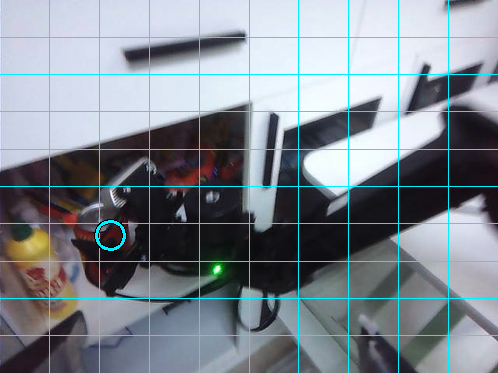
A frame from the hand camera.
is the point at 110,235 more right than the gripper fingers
No.
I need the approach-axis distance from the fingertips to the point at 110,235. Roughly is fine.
Approx. 28 cm.
